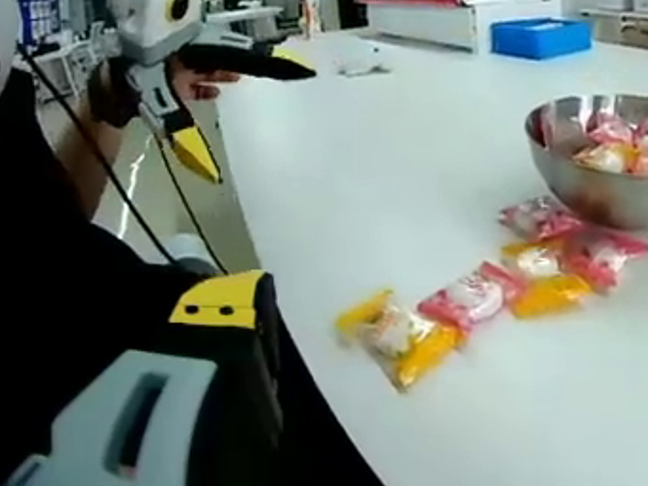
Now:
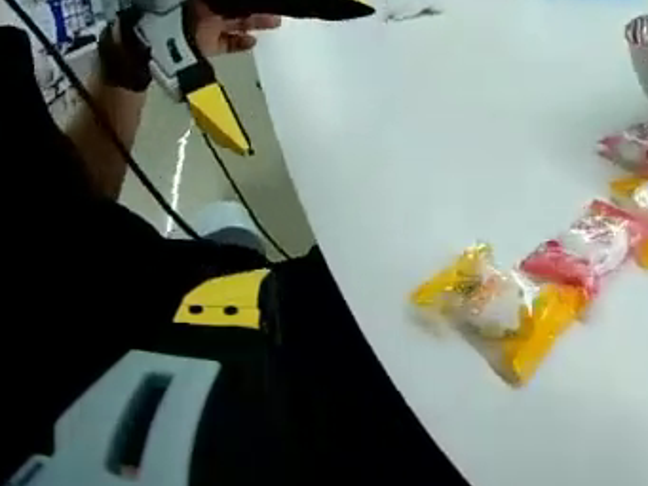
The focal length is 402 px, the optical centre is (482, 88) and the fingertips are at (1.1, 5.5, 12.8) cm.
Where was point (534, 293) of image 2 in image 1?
[422, 326]
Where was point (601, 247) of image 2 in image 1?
[477, 298]
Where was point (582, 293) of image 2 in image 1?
[459, 330]
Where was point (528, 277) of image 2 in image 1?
[421, 315]
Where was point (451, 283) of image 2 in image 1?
[363, 314]
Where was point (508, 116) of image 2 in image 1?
[429, 182]
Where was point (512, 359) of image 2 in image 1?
[400, 372]
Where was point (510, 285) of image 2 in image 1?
[403, 318]
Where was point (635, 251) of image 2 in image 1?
[510, 303]
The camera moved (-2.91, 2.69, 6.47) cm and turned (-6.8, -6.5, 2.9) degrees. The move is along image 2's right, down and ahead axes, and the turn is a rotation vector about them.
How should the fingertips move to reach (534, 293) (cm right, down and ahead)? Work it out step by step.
Same point in image 1: (422, 326)
Lens distortion: too large to triangulate
Depth by eye ~ 16.6 cm
Right of the camera ~ 2.4 cm
Down from the camera ~ 9.4 cm
From the fingertips = (right, down, depth) - fingertips = (2.4, 9.4, 16.6) - (1.1, 5.5, 12.8) = (1.3, 3.9, 3.8) cm
Between the fingers? no
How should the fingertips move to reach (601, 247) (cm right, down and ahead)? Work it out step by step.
Same point in image 1: (477, 298)
Lens distortion: too large to triangulate
Depth by eye ~ 18.6 cm
Right of the camera ~ 6.0 cm
Down from the camera ~ 8.1 cm
From the fingertips = (right, down, depth) - fingertips = (6.0, 8.1, 18.6) - (1.1, 5.5, 12.8) = (4.9, 2.6, 5.8) cm
Between the fingers? no
